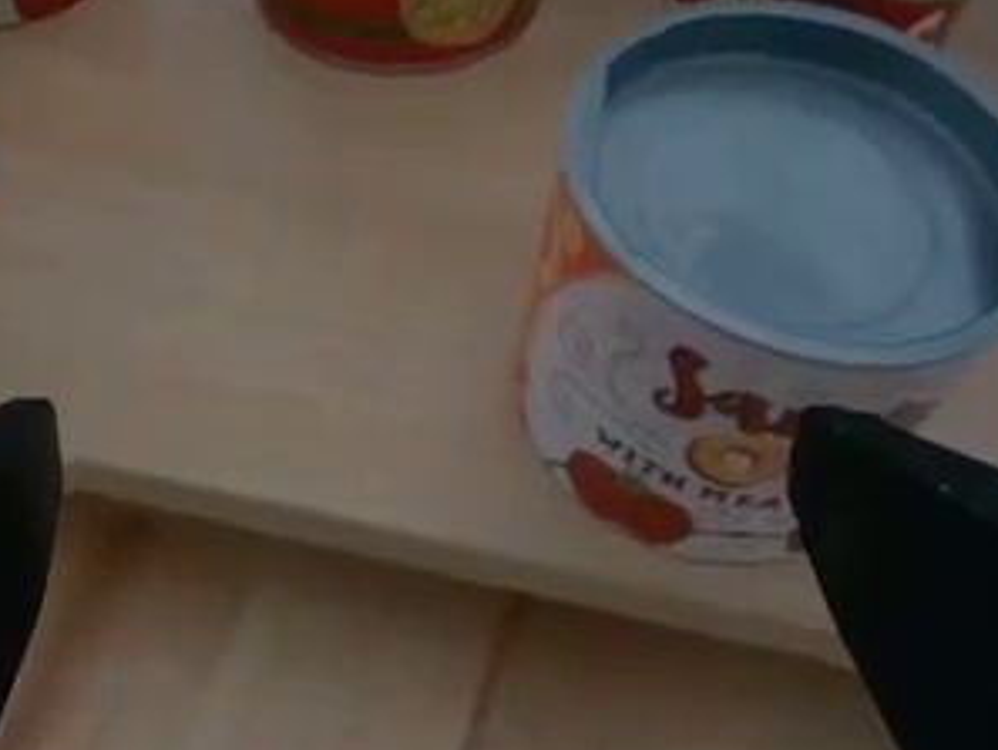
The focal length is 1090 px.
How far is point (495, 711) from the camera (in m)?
0.202
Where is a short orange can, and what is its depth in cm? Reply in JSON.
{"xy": [781, 301], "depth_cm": 14.0}
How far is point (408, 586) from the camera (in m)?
0.216
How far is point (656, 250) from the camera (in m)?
0.144
